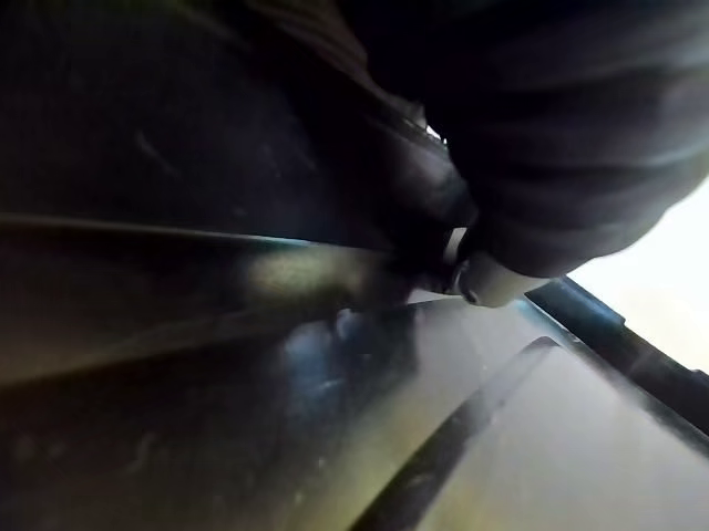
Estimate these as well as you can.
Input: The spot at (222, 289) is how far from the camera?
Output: Depth: 67 millimetres.
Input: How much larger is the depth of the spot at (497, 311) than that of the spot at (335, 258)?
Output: 43 millimetres.
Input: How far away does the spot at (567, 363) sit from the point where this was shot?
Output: Maybe 135 millimetres.
